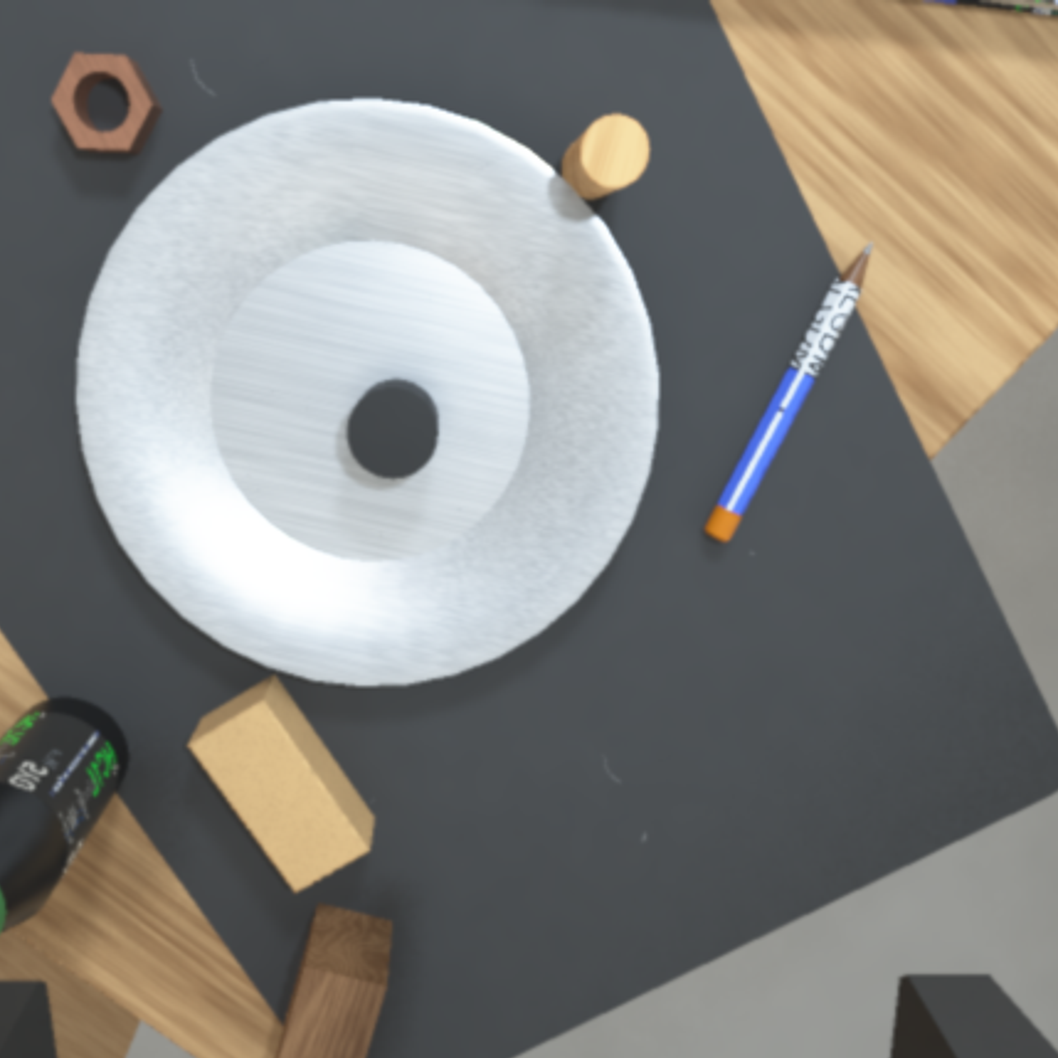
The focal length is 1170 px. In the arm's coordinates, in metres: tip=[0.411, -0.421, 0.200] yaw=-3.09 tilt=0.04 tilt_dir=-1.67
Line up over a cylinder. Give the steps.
Cylinder: pixel (393, 430)
Going straight down, the gripper lands at: (456, 465)
Error right in the image ~ -0.018 m
Error up in the image ~ 0.016 m
Image right, in the arm's axes = (cos(yaw), sin(yaw)) = (cos(-3.09), sin(-3.09)) = (-0.999, -0.052)
Image up, in the arm's axes = (-sin(yaw), cos(yaw)) = (0.052, -0.999)
Move = error right * image right + error up * image up = -0.018 * (-0.999, -0.052) + 0.016 * (0.052, -0.999) = (0.019, -0.015) m
Goal = tip + move = (0.411, -0.421) + (0.019, -0.015) = (0.430, -0.436) m
Length of the move = sqrt(0.019**2 + (-0.015)**2) = 0.024 m
Lined up already (within 0.02 m)? 0.024 >= 0.02, so no
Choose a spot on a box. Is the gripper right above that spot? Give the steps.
Box: pixel (284, 783)
Going straight down, the gripper lands at: (456, 465)
Error right in the image ~ -0.058 m
Error up in the image ~ -0.100 m
Image right, in the arm's axes = (cos(yaw), sin(yaw)) = (cos(-3.09), sin(-3.09)) = (-0.999, -0.052)
Image up, in the arm's axes = (-sin(yaw), cos(yaw)) = (0.052, -0.999)
Move = error right * image right + error up * image up = -0.058 * (-0.999, -0.052) + (-0.100) * (0.052, -0.999) = (0.053, 0.103) m
Goal = tip + move = (0.411, -0.421) + (0.053, 0.103) = (0.464, -0.318) m
Length of the move = sqrt(0.053**2 + 0.103**2) = 0.116 m
Lined up (within 0.02 m)? 0.116 >= 0.02, so no
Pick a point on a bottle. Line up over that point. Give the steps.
Bottle: pixel (1, 839)
Going straight down, the gripper lands at: (456, 465)
Error right in the image ~ -0.127 m
Error up in the image ~ -0.086 m
Image right, in the arm's axes = (cos(yaw), sin(yaw)) = (cos(-3.09), sin(-3.09)) = (-0.999, -0.052)
Image up, in the arm's axes = (-sin(yaw), cos(yaw)) = (0.052, -0.999)
Move = error right * image right + error up * image up = -0.127 * (-0.999, -0.052) + (-0.086) * (0.052, -0.999) = (0.122, 0.093) m
Goal = tip + move = (0.411, -0.421) + (0.122, 0.093) = (0.533, -0.328) m
Length of the move = sqrt(0.122**2 + 0.093**2) = 0.153 m
Lined up already (within 0.02 m)? 0.153 >= 0.02, so no
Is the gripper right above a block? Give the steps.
Block: pixel (326, 1032)
Going straight down, the gripper lands at: (456, 465)
Error right in the image ~ -0.048 m
Error up in the image ~ -0.185 m
Image right, in the arm's axes = (cos(yaw), sin(yaw)) = (cos(-3.09), sin(-3.09)) = (-0.999, -0.052)
Image up, in the arm's axes = (-sin(yaw), cos(yaw)) = (0.052, -0.999)
Move = error right * image right + error up * image up = -0.048 * (-0.999, -0.052) + (-0.185) * (0.052, -0.999) = (0.038, 0.187) m
Goal = tip + move = (0.411, -0.421) + (0.038, 0.187) = (0.449, -0.234) m
Length of the move = sqrt(0.038**2 + 0.187**2) = 0.191 m
Lined up (within 0.02 m)? 0.191 >= 0.02, so no
